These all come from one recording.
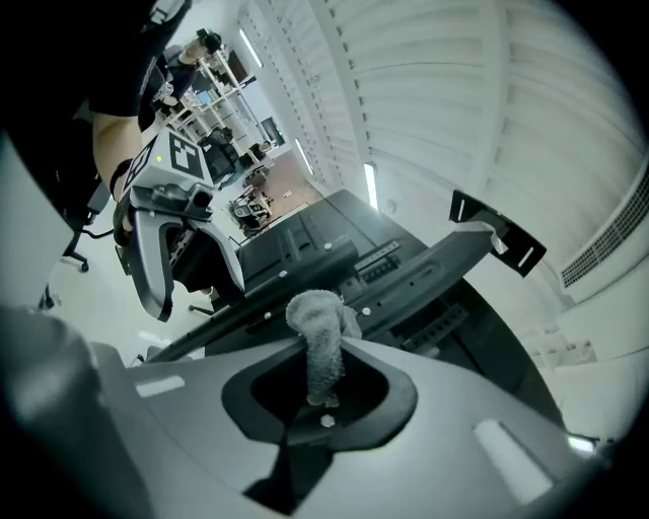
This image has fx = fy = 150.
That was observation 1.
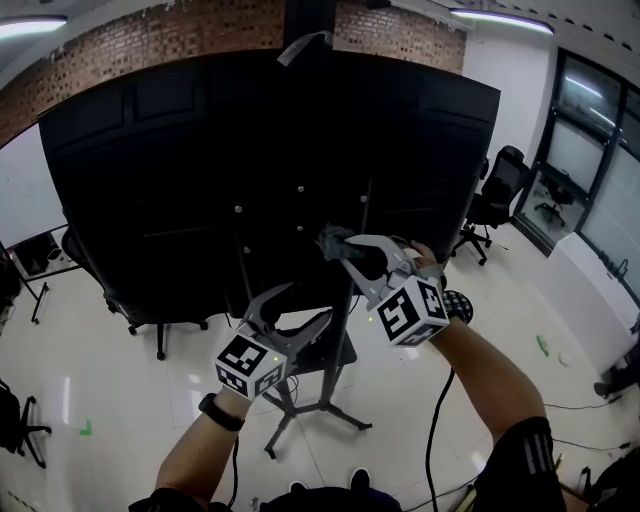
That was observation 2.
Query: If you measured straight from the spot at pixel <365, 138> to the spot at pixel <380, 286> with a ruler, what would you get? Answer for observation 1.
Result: ~256.0 centimetres
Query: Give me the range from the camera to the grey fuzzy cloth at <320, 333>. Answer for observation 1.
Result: ~9.2 centimetres
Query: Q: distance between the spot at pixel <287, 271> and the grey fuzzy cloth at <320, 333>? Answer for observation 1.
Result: ~18.4 centimetres
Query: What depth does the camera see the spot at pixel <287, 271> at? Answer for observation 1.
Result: ~26.3 centimetres
